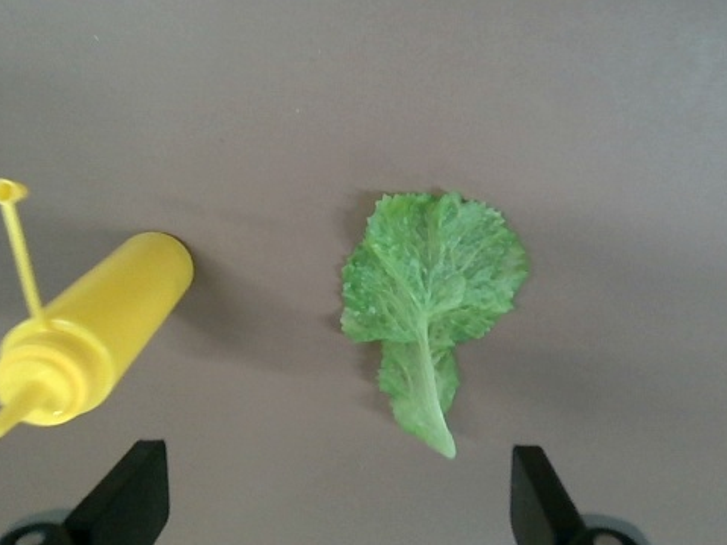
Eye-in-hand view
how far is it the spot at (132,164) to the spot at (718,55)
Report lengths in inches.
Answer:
about 14.4 in
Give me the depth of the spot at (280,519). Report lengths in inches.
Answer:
about 17.9 in
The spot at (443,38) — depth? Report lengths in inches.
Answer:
about 13.3 in
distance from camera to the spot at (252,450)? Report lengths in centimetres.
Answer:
about 43.3 cm
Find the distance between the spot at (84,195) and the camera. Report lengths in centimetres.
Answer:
about 37.0 cm
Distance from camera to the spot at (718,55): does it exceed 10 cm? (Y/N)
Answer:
Y
